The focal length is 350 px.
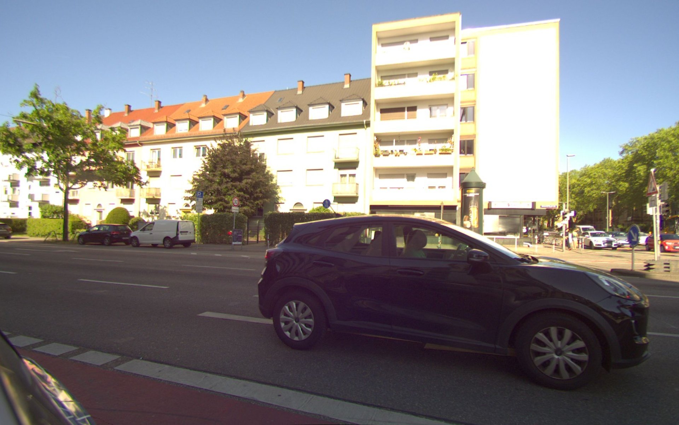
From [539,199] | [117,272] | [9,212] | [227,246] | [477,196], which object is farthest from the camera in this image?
[9,212]

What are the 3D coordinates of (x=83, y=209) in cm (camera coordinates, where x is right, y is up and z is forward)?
(-3066, 20, 4321)

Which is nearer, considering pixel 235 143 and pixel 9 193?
pixel 235 143

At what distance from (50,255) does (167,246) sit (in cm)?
683

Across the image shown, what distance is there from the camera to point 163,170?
38.8 m

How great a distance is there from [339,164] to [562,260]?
27.9m

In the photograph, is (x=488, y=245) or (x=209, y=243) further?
(x=209, y=243)

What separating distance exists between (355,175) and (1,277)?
2442 cm

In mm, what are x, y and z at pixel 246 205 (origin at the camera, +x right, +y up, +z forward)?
(-7505, 456, 30121)

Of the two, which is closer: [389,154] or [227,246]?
[227,246]

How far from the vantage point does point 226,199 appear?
98.3 feet

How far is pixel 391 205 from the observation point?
1134 inches

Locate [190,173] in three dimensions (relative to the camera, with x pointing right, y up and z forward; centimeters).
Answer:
(-1523, 386, 3743)

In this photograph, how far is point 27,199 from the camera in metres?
47.5

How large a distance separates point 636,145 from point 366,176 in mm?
73759

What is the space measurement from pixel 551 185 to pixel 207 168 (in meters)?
28.6

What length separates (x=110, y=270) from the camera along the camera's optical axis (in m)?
10.7

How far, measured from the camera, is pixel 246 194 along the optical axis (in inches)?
1179

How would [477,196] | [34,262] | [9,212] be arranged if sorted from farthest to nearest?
[9,212]
[477,196]
[34,262]

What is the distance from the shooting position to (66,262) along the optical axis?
13215 millimetres

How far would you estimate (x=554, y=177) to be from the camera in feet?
92.9

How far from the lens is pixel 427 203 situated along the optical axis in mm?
28023

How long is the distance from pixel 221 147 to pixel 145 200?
47.2 feet
